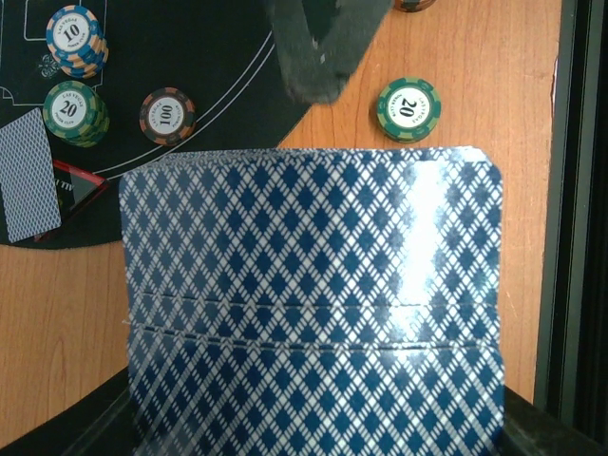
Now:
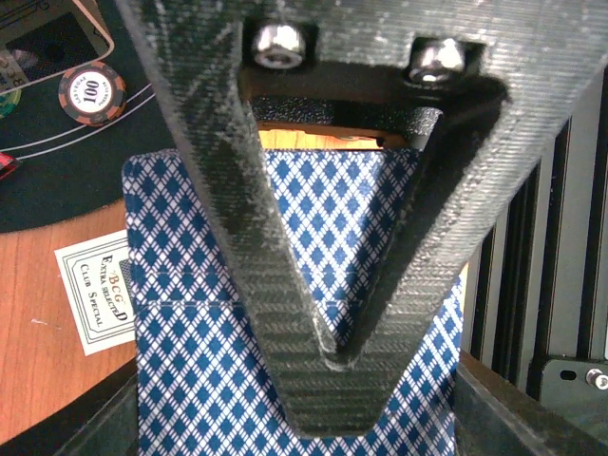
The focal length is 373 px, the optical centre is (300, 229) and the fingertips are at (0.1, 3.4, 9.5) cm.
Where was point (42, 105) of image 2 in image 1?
[126, 131]
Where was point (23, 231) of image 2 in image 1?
[113, 242]
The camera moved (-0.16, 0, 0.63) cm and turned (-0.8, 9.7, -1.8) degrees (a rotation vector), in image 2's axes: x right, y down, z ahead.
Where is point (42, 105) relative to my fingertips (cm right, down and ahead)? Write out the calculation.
In image 1: (126, 131)
Lens distortion: small
Corrected for the turn = (126, 131) rotated by (0.8, -9.7, 1.8) degrees = (44, 108)
Disparity in y = 108 - 105 = 3 px, too small to triangulate
Depth by eye ≈ 23.5 cm
Right of the camera ≈ -16.5 cm
Down from the camera ≈ -7.9 cm
From the fingertips = (right, down, depth) - fingertips = (-16.5, -7.9, 23.5) - (0.1, 3.4, 9.5) = (-16.6, -11.3, 14.0) cm
If I closed now, would that point be between the fingertips? no
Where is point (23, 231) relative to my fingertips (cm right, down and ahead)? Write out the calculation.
In image 1: (113, 242)
Lens distortion: small
Corrected for the turn = (113, 242) rotated by (0.8, -9.7, 1.8) degrees = (26, 230)
Disparity in x = 26 - 23 = 3 px, too small to triangulate
Depth by eye ≈ 23.5 cm
Right of the camera ≈ -17.7 cm
Down from the camera ≈ 0.1 cm
From the fingertips = (right, down, depth) - fingertips = (-17.7, 0.1, 23.5) - (0.1, 3.4, 9.5) = (-17.8, -3.3, 14.0) cm
If I closed now, would that point be between the fingertips? no
